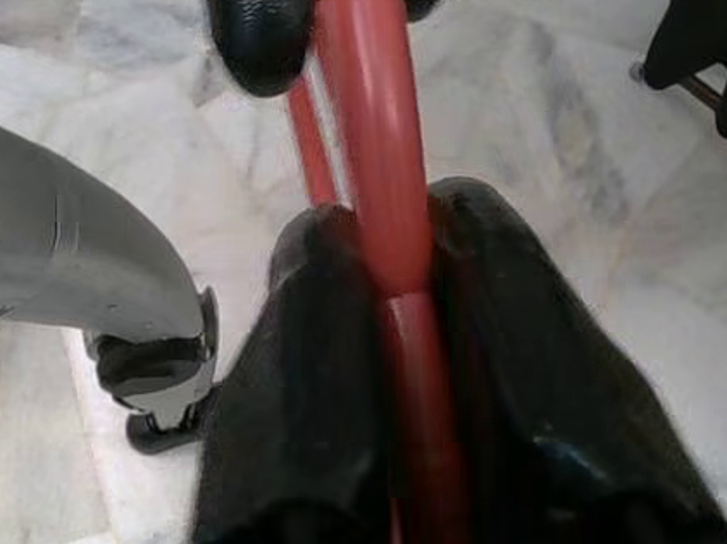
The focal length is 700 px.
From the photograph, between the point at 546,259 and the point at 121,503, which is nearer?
the point at 546,259

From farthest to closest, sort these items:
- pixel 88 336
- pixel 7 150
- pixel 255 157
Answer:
pixel 255 157 > pixel 88 336 > pixel 7 150

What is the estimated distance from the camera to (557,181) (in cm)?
91.0

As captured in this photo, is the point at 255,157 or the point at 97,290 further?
the point at 255,157

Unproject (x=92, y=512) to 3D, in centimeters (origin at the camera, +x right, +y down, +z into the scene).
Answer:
(-29.8, 26.4, 74.7)

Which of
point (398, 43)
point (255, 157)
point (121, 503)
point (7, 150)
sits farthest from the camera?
point (255, 157)

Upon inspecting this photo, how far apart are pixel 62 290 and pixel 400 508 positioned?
0.28m

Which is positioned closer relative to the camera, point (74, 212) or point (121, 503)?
point (74, 212)

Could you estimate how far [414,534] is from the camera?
2.84 inches

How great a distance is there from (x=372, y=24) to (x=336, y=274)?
25 millimetres

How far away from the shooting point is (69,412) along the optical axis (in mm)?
791

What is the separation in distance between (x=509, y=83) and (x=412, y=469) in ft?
3.12

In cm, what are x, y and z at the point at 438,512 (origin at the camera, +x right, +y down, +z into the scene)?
(0.8, 2.5, 7.2)

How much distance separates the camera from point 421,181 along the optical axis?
0.249ft

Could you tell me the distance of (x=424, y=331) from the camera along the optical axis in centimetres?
7.5

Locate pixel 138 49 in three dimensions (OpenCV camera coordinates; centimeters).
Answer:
(-31.0, -30.7, 96.3)

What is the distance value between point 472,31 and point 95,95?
1.735 ft

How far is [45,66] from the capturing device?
95.4 cm

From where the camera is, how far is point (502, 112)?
37.18 inches

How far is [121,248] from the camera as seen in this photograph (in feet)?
1.10

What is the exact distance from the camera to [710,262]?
882mm

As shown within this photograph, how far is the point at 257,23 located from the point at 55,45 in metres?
1.03

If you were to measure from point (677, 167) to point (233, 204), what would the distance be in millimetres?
569
